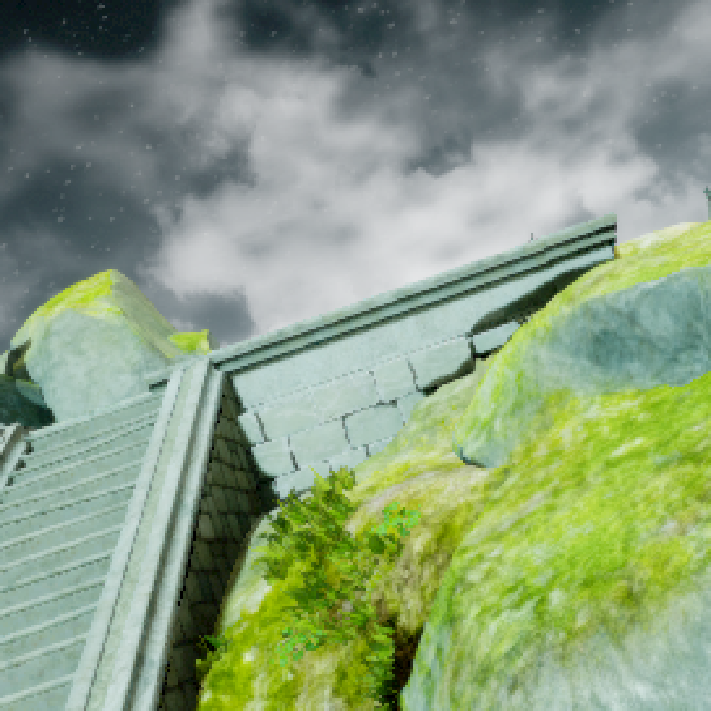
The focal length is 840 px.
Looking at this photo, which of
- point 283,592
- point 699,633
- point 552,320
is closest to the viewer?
point 699,633

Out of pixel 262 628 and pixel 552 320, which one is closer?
pixel 262 628

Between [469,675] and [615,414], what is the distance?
2907mm

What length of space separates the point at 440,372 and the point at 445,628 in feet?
16.7

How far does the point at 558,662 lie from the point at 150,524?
492cm

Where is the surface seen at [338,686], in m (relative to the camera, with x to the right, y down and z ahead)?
(-0.14, 2.56, 6.23)

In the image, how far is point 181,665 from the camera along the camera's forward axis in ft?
22.0

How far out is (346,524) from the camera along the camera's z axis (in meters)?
7.20

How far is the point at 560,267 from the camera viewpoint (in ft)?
34.6

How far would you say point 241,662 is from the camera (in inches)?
268

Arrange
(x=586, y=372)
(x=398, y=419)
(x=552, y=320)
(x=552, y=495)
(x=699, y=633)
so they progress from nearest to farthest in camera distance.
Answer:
(x=699, y=633)
(x=552, y=495)
(x=586, y=372)
(x=552, y=320)
(x=398, y=419)

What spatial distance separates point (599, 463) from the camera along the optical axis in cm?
587

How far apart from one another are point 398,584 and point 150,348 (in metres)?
14.1

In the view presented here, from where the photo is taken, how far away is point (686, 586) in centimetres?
391

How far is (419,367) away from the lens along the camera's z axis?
10191 millimetres

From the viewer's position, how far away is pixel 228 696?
658cm

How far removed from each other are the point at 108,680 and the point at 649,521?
416 centimetres

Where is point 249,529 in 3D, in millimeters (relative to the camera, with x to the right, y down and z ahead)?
(-1148, 1989, 9527)

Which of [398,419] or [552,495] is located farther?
[398,419]

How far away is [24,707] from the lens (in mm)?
6650

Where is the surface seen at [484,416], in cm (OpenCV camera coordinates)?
(125, 60, 793)

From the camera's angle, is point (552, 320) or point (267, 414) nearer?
point (552, 320)

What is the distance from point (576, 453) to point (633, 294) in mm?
1586
